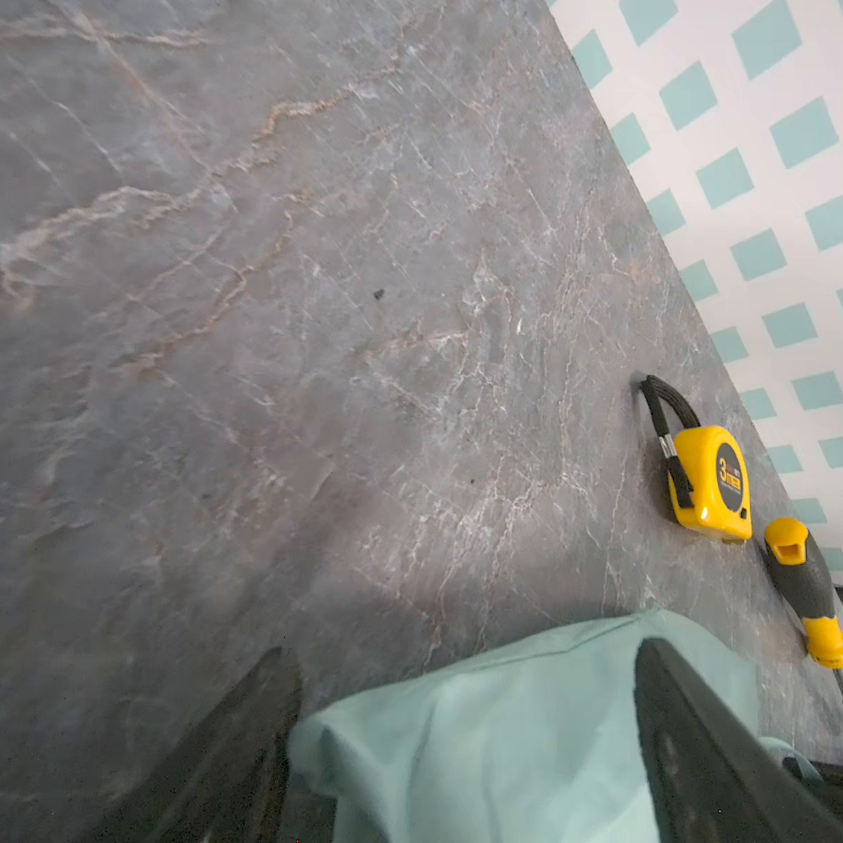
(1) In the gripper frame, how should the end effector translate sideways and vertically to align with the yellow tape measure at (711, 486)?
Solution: right 127 mm / down 54 mm
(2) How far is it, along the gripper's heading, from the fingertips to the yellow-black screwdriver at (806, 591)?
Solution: around 166 mm
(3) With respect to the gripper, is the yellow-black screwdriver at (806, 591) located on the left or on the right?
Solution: right
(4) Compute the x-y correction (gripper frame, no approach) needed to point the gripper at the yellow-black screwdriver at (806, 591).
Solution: right 228 mm / down 155 mm
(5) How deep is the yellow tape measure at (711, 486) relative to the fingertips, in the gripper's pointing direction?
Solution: around 136 mm
